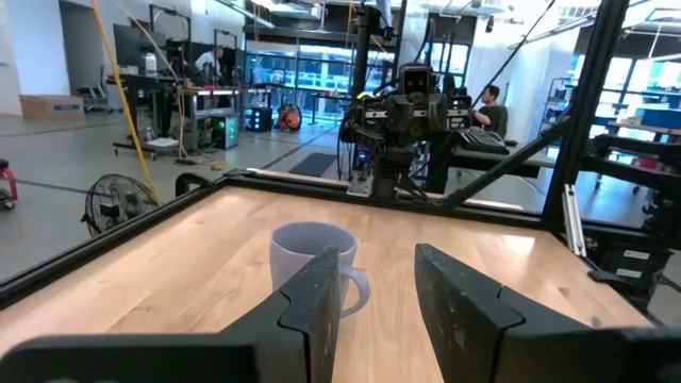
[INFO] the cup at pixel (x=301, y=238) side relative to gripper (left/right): left
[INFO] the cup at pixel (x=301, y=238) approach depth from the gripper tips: 0.252 metres
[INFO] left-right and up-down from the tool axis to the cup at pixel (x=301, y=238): 0.058 metres left and 0.123 metres down
